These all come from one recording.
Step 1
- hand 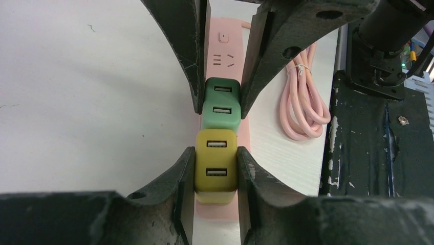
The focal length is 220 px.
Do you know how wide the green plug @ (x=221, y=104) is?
Roughly 24 mm.
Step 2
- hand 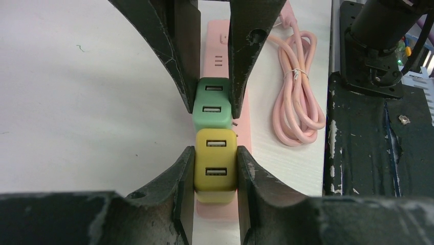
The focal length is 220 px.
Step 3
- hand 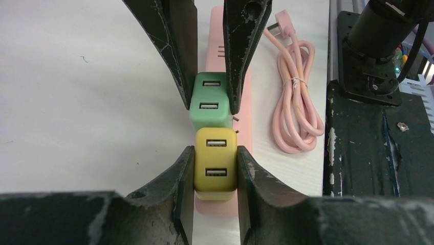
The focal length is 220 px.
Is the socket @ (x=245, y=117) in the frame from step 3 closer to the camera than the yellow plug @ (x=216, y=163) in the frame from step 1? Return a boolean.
False
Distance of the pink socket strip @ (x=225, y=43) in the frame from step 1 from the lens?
Roughly 245 mm.
